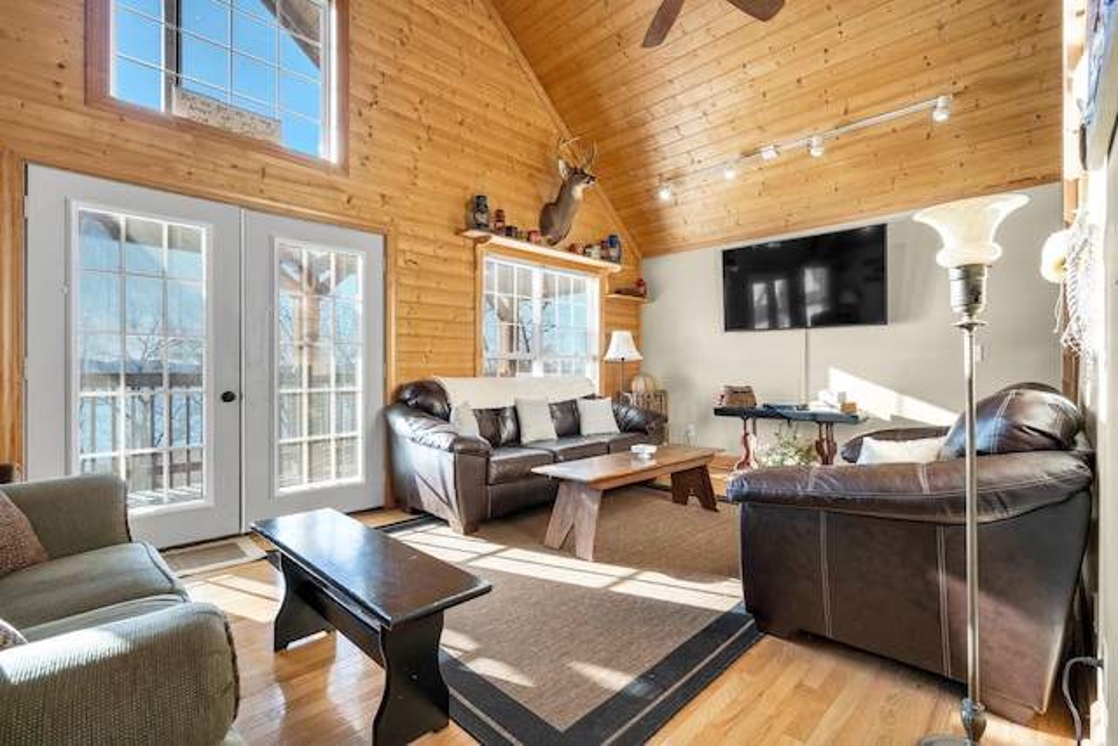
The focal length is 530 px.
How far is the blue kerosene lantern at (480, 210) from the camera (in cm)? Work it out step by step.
Opposite edges: (479, 194), (480, 230)
Physical size ≈ 31.0 cm
Size in pixels = √((480 − 479)² + (230 − 194)²) = 36 px
Distance from the camera = focal length × physical size / size in pixels = 530 × 31.0 / 36 = 456.4 cm
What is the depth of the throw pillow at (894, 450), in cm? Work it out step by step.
Opposite edges: (860, 450), (941, 450)
Physical size ≈ 31.1 cm
Size in pixels = 941 − 860 = 81 px
Distance from the camera = focal length × physical size / size in pixels = 530 × 31.1 / 81 = 203.5 cm
